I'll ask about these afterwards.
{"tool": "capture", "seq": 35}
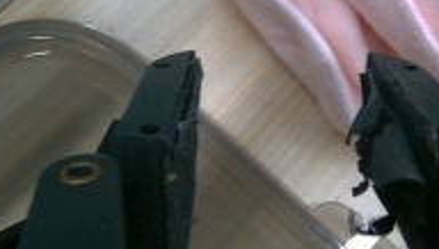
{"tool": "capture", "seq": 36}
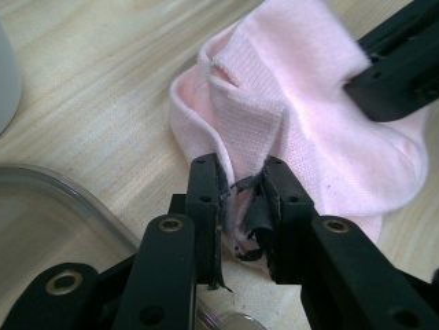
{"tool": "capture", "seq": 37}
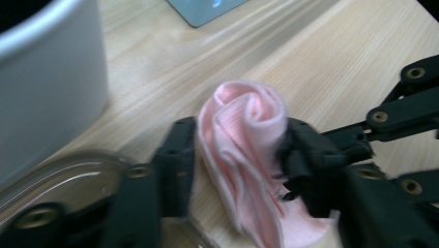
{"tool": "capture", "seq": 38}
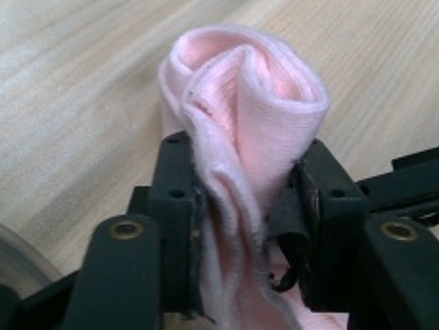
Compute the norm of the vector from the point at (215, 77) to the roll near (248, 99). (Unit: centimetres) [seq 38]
The 3D distance between the point at (215, 77) and the roll near (248, 99) comes to 1 centimetre.

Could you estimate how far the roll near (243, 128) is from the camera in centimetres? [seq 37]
The picture puts the roll near (243, 128) at a depth of 9 centimetres.

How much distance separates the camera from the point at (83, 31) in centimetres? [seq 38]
The camera depth at the point at (83, 31) is 12 centimetres.

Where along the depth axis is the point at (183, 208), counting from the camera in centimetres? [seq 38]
Looking through the camera, the point at (183, 208) is about 7 centimetres away.

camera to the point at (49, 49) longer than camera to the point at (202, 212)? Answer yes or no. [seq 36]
yes

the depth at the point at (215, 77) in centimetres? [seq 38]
The point at (215, 77) appears at a camera distance of 9 centimetres.

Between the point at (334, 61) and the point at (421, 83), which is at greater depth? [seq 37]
Ranking the point at (334, 61) and the point at (421, 83) by depth, the farther comes out as the point at (334, 61).

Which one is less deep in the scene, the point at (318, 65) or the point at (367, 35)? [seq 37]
In the depth comparison of the point at (318, 65) and the point at (367, 35), the closer one is the point at (318, 65).

